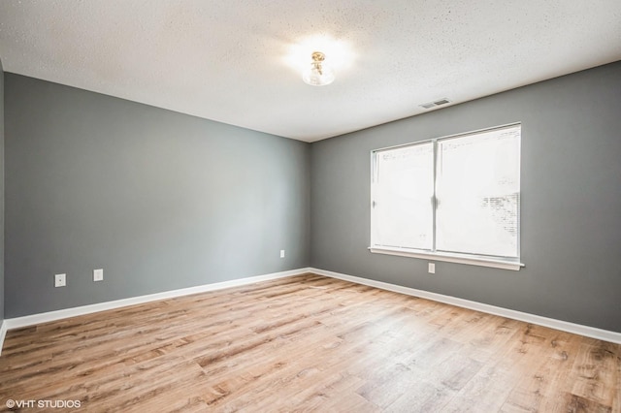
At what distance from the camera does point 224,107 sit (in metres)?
3.71

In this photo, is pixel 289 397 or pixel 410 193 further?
pixel 410 193

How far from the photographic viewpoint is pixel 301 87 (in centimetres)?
313

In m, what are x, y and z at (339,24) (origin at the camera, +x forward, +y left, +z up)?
(2.08, -0.20, 1.30)

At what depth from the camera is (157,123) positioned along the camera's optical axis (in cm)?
374

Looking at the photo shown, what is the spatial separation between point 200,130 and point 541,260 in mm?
4390

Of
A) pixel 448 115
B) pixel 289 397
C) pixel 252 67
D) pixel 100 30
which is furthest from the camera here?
pixel 448 115

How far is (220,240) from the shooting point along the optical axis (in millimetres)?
4309

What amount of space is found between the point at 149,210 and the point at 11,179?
1.26 meters

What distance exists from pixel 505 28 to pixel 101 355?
3.91 meters

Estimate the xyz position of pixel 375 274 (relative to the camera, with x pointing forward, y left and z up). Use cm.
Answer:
(446, -99, -105)

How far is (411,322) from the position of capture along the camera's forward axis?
2986mm

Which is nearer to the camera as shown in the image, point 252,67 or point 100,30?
point 100,30

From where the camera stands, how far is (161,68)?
8.89 feet

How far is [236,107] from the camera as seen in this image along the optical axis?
12.1ft

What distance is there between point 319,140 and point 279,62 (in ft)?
9.22

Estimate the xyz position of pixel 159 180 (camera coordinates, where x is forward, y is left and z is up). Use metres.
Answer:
(3.75, 1.95, 0.33)

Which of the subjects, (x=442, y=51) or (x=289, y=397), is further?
(x=442, y=51)

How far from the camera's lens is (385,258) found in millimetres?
4324

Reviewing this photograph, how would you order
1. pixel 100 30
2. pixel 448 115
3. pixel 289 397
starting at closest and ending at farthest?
pixel 289 397
pixel 100 30
pixel 448 115

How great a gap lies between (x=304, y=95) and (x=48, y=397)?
129 inches

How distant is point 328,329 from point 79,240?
2832 millimetres

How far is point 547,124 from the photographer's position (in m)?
2.92
